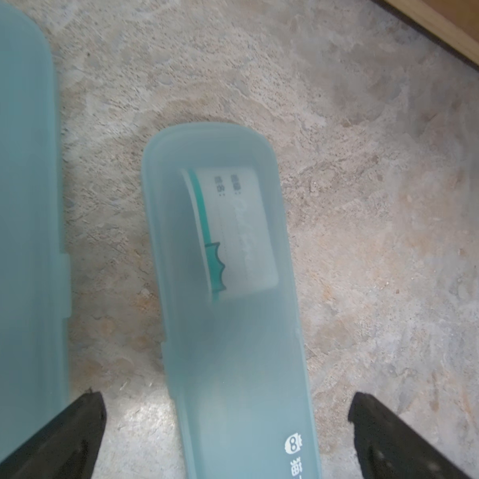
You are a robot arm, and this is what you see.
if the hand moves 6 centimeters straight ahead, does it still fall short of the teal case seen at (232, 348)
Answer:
no
